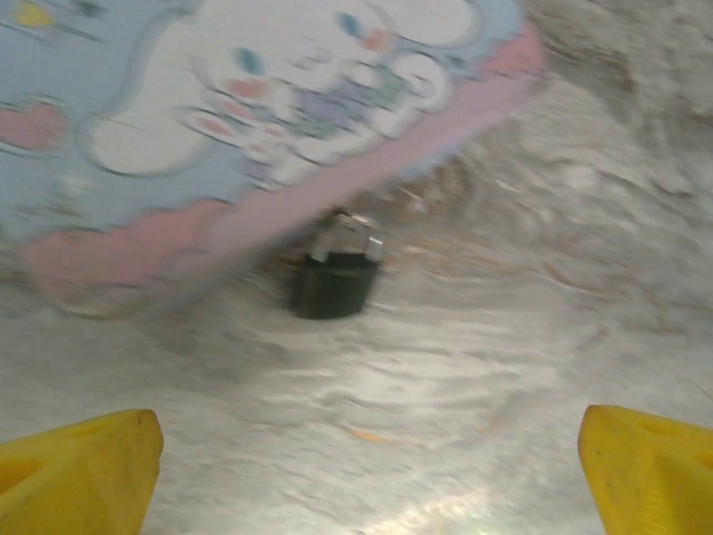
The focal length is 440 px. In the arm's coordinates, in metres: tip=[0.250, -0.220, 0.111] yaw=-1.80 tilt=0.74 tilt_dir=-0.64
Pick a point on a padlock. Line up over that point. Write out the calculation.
Padlock: at (332, 284)
Where the gripper would land: (289, 400)
Offset right in the image ≈ 0.012 m
Offset up in the image ≈ 0.046 m
Image right, in the arm's axes = (cos(yaw), sin(yaw)) = (cos(-1.80), sin(-1.80)) = (-0.227, -0.974)
Image up, in the arm's axes = (-sin(yaw), cos(yaw)) = (0.974, -0.227)
Move = offset right * image right + offset up * image up = 0.012 * (-0.227, -0.974) + 0.046 * (0.974, -0.227) = (0.042, -0.022) m
Target = tip + move = (0.250, -0.220) + (0.042, -0.022) = (0.292, -0.242) m
Distance to move = sqrt(0.042^2 + (-0.022)^2) = 0.047 m
Lined up before moving (within 0.02 m)? 0.047 >= 0.02, so no
